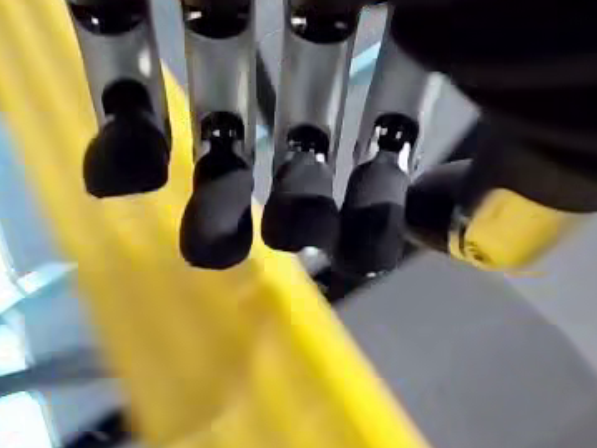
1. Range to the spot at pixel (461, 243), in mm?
About 110 millimeters from the camera.
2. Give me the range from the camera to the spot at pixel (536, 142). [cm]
Roughly 8.2 centimeters.
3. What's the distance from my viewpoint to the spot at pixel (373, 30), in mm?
The depth is 236 millimeters.
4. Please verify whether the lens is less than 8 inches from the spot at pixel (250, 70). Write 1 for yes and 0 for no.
1
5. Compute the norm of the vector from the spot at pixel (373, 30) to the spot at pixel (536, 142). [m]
My estimate is 0.169 meters.
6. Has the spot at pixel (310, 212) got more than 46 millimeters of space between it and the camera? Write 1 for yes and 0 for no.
1
